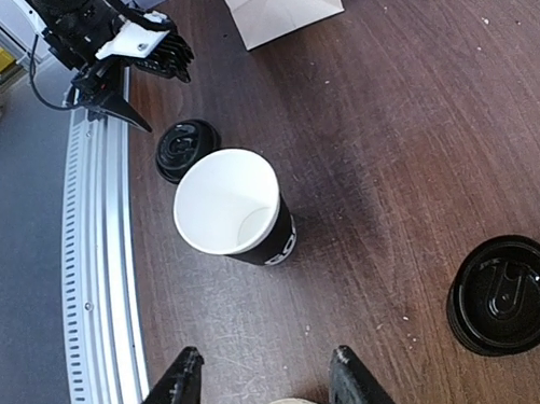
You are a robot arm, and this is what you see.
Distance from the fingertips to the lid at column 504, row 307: 23 centimeters.
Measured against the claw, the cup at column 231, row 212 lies left.
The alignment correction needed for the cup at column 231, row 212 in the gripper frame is 3 centimeters left and 7 centimeters down.
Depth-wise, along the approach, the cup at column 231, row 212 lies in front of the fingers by 21 centimeters.
